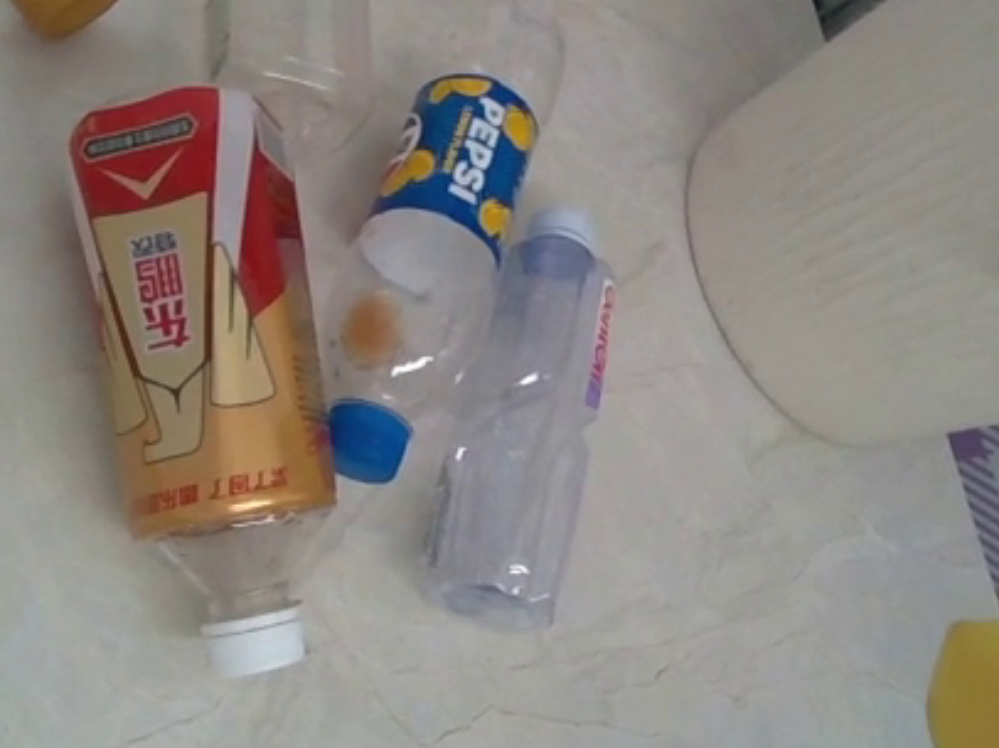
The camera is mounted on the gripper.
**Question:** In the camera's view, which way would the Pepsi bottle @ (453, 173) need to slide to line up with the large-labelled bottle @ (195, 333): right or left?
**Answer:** Left.

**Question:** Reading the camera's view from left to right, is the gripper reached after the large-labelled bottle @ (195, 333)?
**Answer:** Yes.

